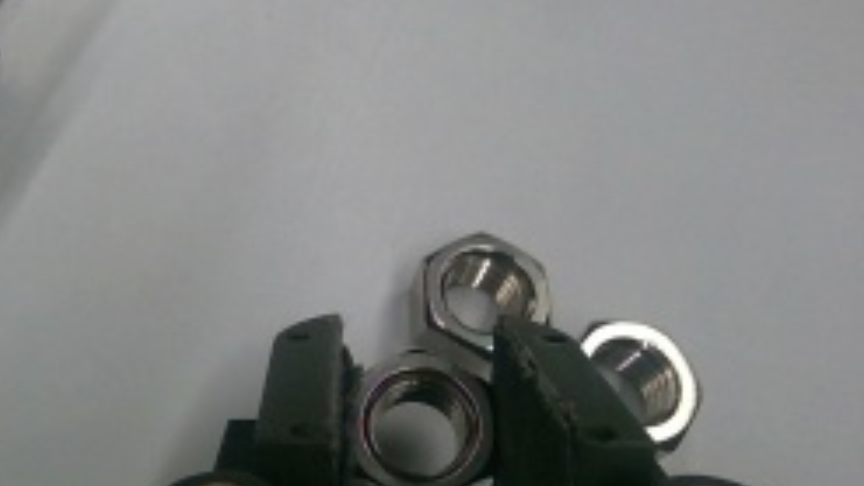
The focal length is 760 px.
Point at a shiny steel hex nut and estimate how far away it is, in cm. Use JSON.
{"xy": [634, 354], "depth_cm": 10.8}
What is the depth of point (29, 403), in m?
0.118
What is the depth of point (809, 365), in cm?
13.8
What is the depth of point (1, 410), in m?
0.117
